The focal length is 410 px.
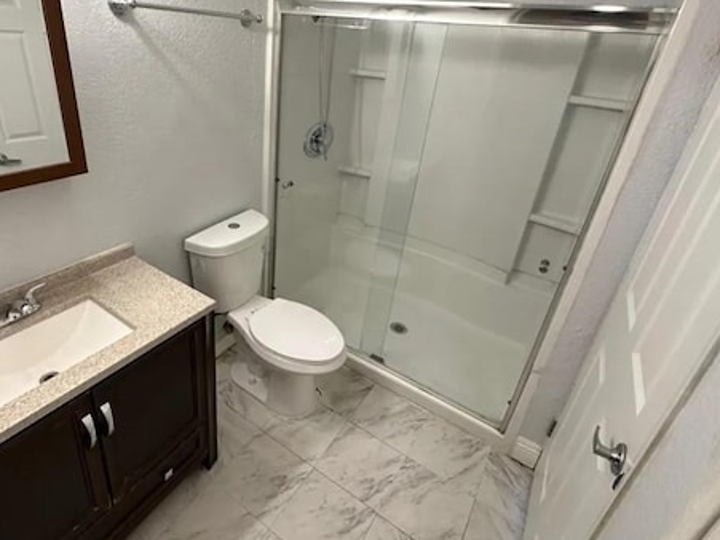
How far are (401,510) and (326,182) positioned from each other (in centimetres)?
168

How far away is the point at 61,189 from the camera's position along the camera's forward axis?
44.6 inches

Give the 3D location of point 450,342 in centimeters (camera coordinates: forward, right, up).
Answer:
(240, 47, -38)

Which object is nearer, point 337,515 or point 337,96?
point 337,515

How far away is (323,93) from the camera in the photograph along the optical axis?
216cm

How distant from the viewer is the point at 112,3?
1061 mm

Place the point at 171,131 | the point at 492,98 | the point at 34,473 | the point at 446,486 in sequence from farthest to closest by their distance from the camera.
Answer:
the point at 492,98 > the point at 446,486 > the point at 171,131 > the point at 34,473

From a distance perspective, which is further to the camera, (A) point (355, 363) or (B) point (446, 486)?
(A) point (355, 363)

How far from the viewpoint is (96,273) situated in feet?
4.37

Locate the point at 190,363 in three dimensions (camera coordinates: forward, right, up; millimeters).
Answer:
(1311, -561, -299)

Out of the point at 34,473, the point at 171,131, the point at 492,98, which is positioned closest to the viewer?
the point at 34,473

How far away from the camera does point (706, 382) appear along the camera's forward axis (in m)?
0.67

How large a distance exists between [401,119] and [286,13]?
36.1 inches

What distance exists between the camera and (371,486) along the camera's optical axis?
5.67 feet

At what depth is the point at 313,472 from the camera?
5.68 feet

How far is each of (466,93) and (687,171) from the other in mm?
1285

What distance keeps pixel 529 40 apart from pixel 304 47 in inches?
42.6

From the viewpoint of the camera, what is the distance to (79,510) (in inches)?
43.8

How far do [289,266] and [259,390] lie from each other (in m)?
0.73

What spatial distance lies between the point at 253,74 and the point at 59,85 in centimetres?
82

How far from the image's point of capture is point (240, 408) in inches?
75.6

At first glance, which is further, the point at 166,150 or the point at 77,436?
the point at 166,150

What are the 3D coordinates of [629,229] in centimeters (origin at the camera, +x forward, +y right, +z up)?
(141, 83, 14)
